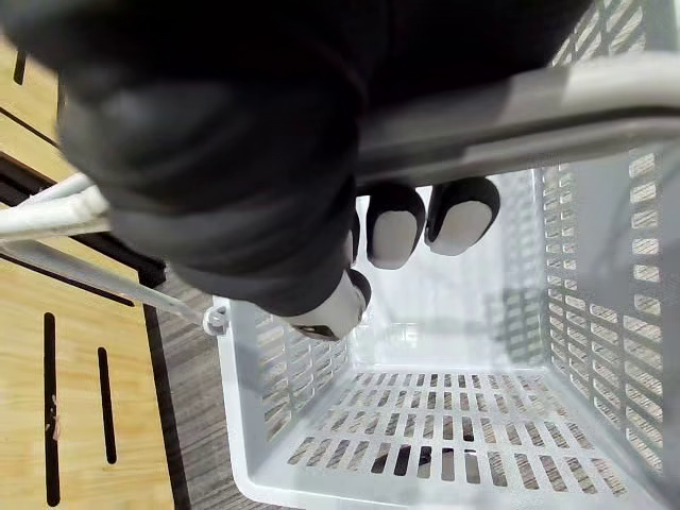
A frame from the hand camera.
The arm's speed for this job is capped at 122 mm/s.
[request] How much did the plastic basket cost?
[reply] The photo can't show what the basket cost.
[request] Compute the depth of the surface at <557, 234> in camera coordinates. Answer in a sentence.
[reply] Along the camera's viewing axis, the surface at <557, 234> is 0.292 meters out.
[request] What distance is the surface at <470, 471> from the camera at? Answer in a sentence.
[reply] Seen from the camera, the surface at <470, 471> lies at a depth of 0.226 meters.
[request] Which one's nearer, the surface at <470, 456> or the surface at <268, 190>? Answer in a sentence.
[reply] In this photo, of the surface at <470, 456> and the surface at <268, 190>, the one closer to the camera is the surface at <268, 190>.
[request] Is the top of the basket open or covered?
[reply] Open
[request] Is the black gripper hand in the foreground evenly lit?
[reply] No, its upper part is so dark that little detail shows, while the fingertips are brighter.
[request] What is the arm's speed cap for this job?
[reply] 122 mm/s
